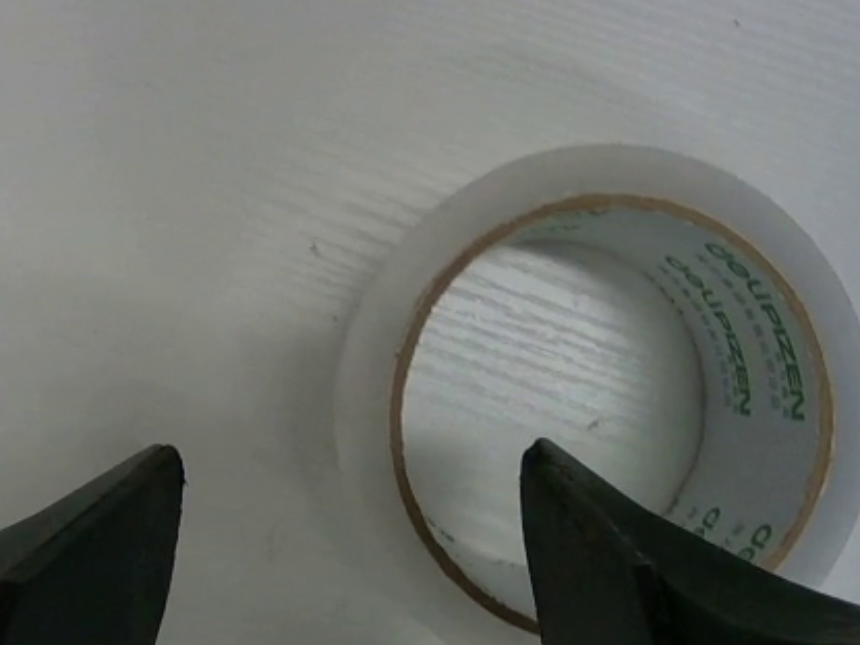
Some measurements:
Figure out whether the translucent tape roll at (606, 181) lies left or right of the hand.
Confirmed: right.

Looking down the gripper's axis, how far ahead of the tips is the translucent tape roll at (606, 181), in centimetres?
Close to 3.7 cm.

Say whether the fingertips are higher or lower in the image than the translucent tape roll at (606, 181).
The fingertips are lower in the image.

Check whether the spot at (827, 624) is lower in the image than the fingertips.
Yes.

